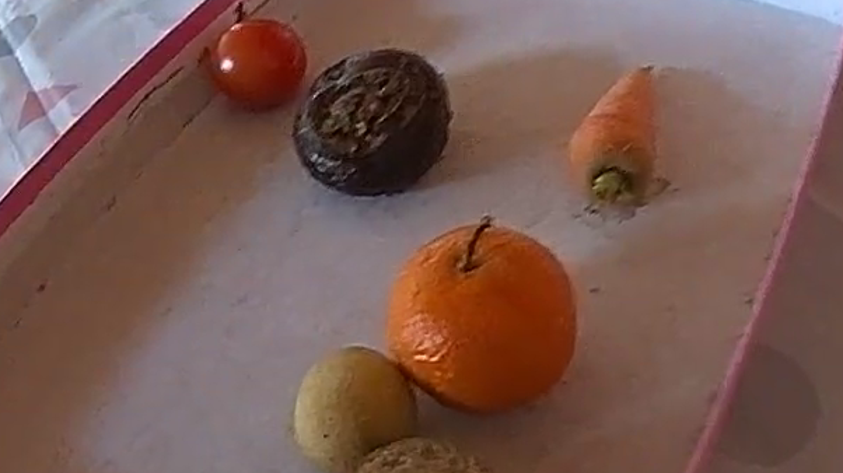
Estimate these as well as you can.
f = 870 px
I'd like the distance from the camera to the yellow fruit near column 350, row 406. approximately 169 millimetres
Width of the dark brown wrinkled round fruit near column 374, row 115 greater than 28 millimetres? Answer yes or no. yes
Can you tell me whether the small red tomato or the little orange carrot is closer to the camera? the little orange carrot
